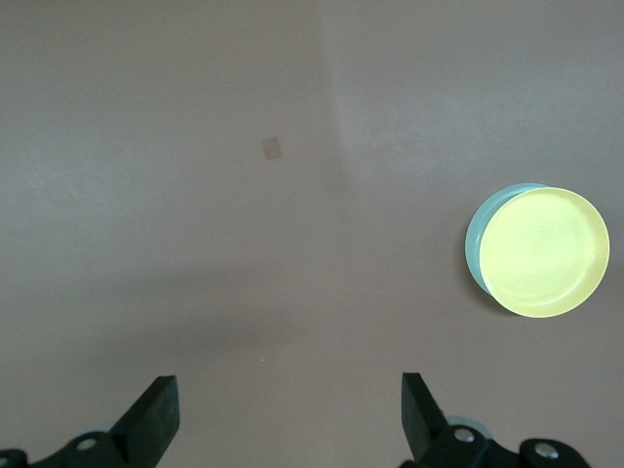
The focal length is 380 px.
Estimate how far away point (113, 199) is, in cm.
55.6
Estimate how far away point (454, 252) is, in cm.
56.6
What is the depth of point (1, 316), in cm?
57.7
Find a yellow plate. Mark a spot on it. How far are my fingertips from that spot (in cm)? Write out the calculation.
Where the fingertips would meet: at (291, 381), depth ≈ 16.4 cm
Yellow plate: at (544, 244), depth ≈ 53.5 cm
Forward = object depth - fingertip depth = 53.5 - 16.4 = 37.1 cm
Right of the fingertips ≈ 33.8 cm
Down from the fingertips ≈ -5.4 cm
Straight-line distance = √(forward² + right² + down²) = √(37.1² + 33.8² + (-5.4)²) = 50.5 cm
